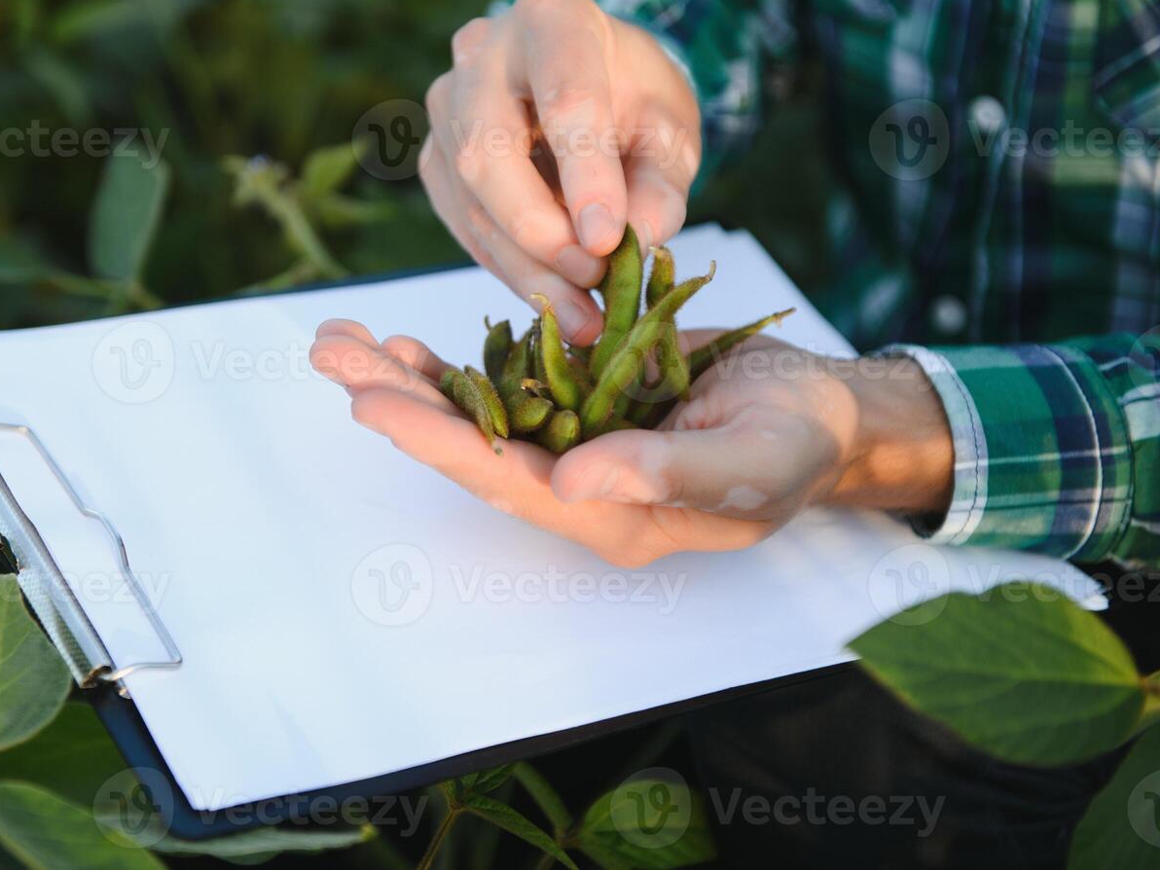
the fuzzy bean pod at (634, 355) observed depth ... 23 inches
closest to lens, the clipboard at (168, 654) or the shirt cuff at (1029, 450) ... the clipboard
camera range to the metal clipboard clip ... 22 inches
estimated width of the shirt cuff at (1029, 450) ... 3 inches
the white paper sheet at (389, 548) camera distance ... 24 inches
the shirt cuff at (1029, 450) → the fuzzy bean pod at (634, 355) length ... 6 inches
